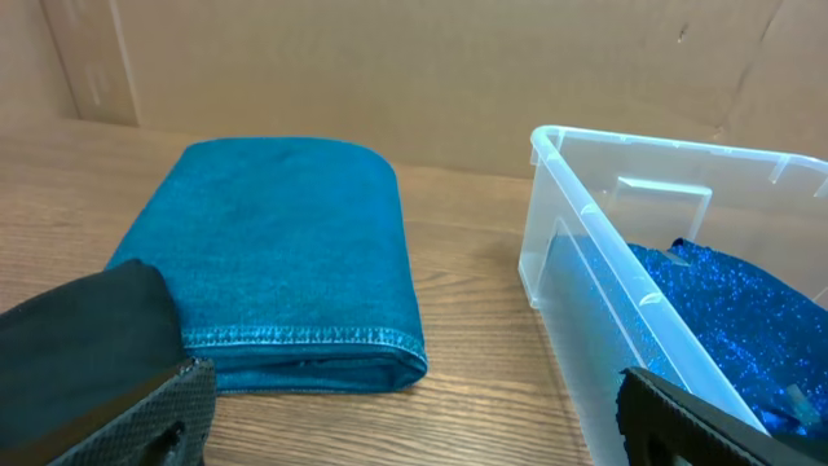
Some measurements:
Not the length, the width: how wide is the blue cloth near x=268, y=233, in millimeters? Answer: 204 mm
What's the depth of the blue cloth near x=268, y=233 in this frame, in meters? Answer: 0.320 m
